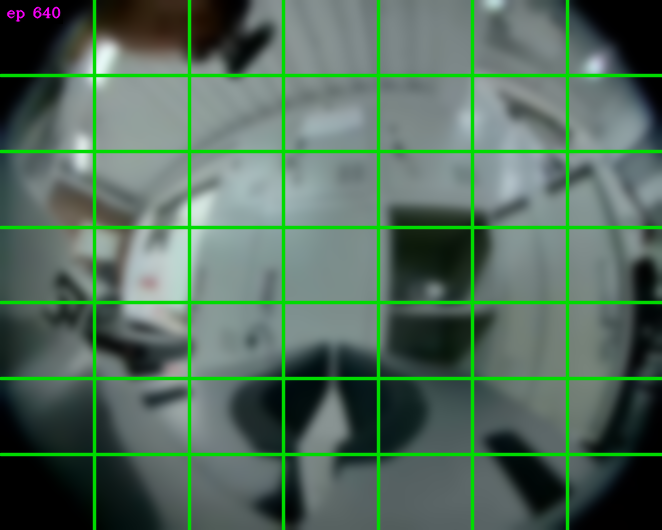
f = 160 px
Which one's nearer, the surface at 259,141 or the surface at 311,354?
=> the surface at 311,354
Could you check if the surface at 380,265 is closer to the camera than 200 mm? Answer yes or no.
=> no
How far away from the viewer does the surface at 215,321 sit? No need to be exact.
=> ~370 mm
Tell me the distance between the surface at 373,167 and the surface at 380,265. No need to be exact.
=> ~253 mm
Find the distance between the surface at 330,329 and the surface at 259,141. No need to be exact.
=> ~732 mm
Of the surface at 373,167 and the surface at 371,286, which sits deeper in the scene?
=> the surface at 373,167
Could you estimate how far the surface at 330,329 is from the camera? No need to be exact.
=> ~293 mm
